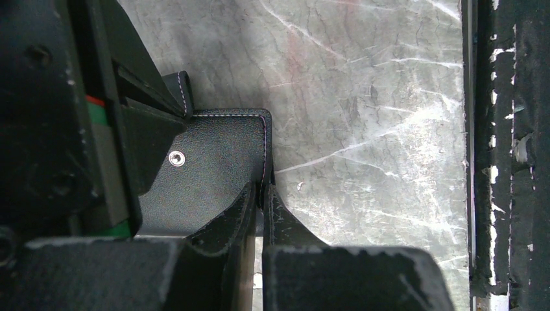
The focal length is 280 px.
In the actual world, the spot at pixel (443, 182) is how far from the spot at pixel (319, 89)? Use inches. Digits only.
3.3

In the actual world, the spot at pixel (242, 288) is how far from the spot at pixel (336, 113)? Use inches. Digits only.
4.1

In the actual world, the spot at pixel (263, 21) is how far from the spot at pixel (510, 18)? Use inches. Digits only.
4.4

